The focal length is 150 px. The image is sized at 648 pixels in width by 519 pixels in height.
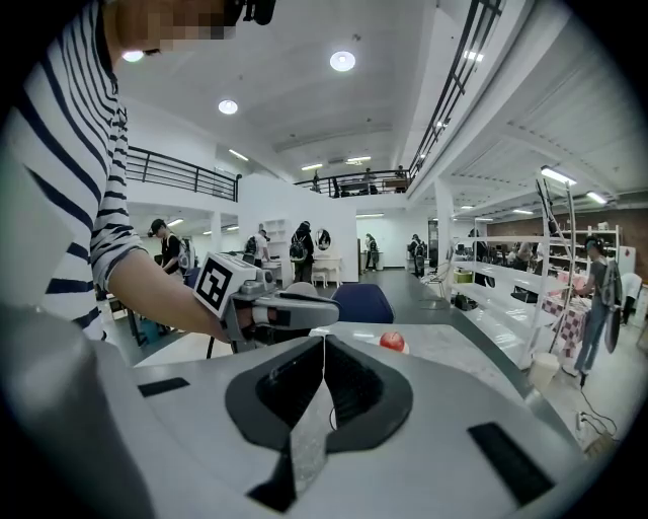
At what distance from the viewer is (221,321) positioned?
156 mm

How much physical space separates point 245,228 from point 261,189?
1373 mm

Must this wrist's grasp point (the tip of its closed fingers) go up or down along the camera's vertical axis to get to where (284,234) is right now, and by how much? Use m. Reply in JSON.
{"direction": "up", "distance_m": 0.799}

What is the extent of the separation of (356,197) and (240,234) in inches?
165.08

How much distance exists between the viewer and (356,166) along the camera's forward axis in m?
7.312

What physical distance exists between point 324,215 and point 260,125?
4713 mm

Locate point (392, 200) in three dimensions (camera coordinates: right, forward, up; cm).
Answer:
(231.3, 479.6, 208.2)

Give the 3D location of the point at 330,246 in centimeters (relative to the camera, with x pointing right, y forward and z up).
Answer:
(15.5, 406.8, 37.8)

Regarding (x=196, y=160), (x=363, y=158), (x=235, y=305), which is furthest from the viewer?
(x=363, y=158)

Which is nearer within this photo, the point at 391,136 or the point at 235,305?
the point at 235,305

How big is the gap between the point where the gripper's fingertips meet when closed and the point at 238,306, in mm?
116

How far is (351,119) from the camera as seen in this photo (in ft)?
14.876

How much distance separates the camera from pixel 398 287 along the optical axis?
361.2cm

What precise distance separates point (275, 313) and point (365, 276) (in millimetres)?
5051

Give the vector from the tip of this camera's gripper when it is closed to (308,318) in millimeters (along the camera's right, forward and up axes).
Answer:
(-13, 68, -15)

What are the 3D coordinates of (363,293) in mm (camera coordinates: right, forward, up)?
(262, 992, -217)

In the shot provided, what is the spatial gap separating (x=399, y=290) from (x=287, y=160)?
7981 millimetres

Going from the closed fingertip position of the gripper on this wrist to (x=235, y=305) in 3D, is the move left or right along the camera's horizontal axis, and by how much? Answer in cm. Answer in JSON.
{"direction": "left", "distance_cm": 9.9}

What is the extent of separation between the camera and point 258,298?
0.595ft

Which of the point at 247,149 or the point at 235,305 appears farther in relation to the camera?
the point at 247,149

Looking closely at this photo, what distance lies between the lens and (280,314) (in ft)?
0.565

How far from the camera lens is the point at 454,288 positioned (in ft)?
7.363

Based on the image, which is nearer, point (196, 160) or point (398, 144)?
point (196, 160)

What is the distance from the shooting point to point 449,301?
2453 millimetres

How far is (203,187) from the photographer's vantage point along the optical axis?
345.4 centimetres

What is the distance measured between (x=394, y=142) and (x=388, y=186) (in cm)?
264.2

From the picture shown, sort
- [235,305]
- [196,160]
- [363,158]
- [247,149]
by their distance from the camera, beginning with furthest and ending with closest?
[363,158], [247,149], [196,160], [235,305]
